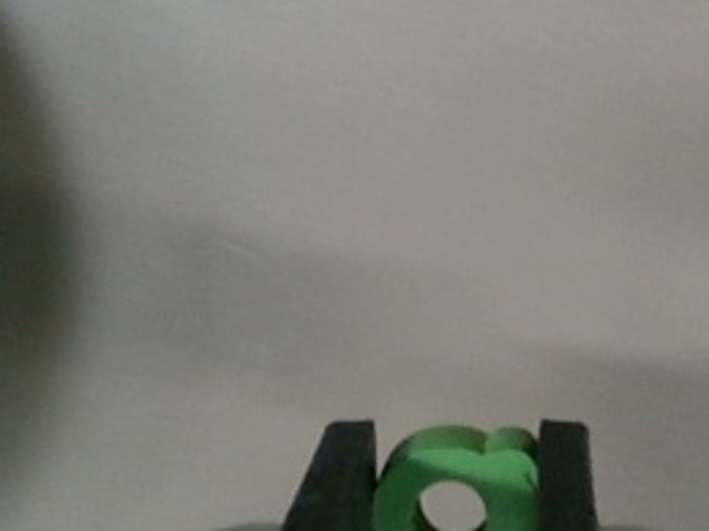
Estimate the camera's range to point column 219, row 28. Tell me briefly.
It's about 22.9 cm away.
What's the z-distance of point column 61, row 322 from the camera? Tell me briefly.
Maybe 25.2 cm.
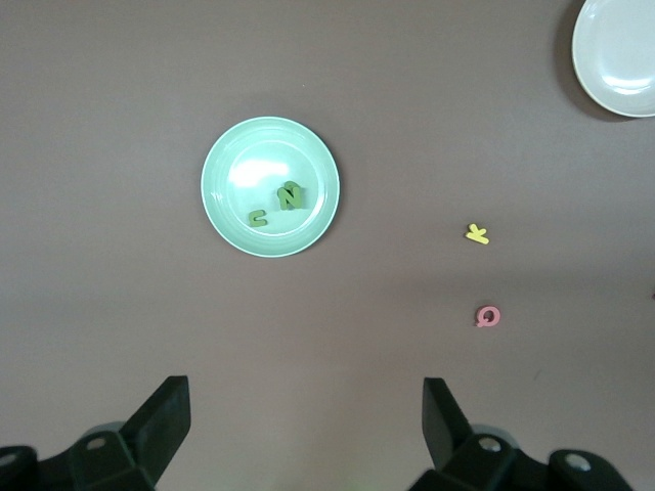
Estimate the camera's range to point column 584, row 133. Tell me briefly.
It's about 56.1 cm away.
What's the z-distance of point column 242, row 302 from the camera? Tell me briefly.
Maybe 62.1 cm.
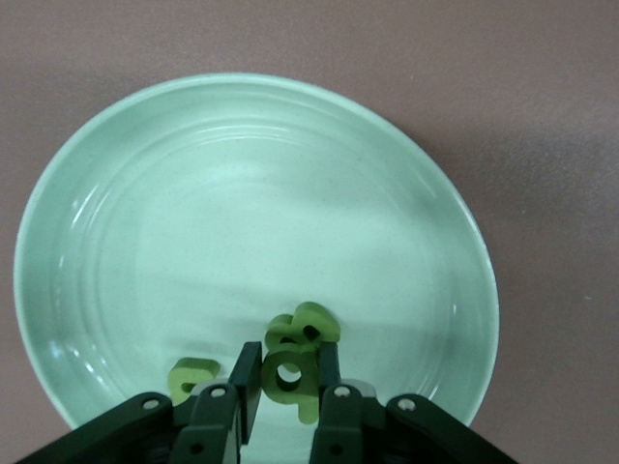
Estimate the camera's range to point column 399, row 356. Tell me briefly.
It's about 17.0 cm away.
What's the z-distance of point column 332, row 245 from the camera? Tell me briefly.
Maybe 16.1 cm.
